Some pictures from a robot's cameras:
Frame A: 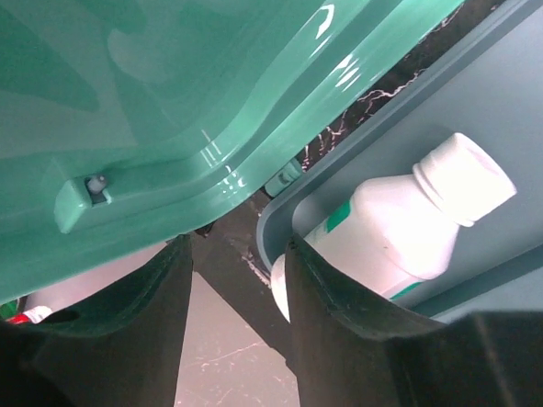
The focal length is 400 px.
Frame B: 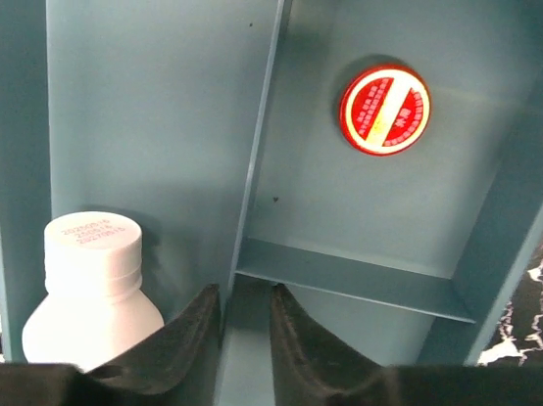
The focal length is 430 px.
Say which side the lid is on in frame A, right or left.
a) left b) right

b)

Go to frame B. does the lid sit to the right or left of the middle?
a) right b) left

b)

